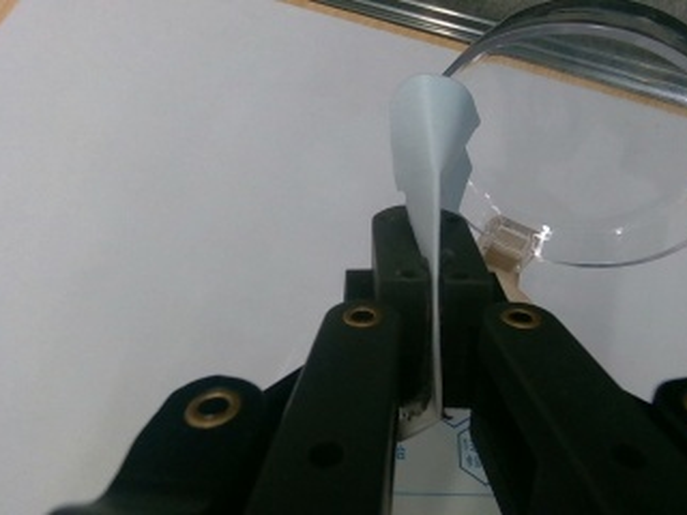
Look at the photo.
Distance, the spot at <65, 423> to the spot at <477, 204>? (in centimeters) Approximately 23.4 cm.
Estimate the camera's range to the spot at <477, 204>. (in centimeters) 15.2 cm, roughly.
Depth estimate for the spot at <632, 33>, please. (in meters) I'd say 0.086 m.
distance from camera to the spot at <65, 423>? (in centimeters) The depth is 25.0 cm.
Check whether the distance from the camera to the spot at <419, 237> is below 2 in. No.
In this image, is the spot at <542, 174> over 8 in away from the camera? No.
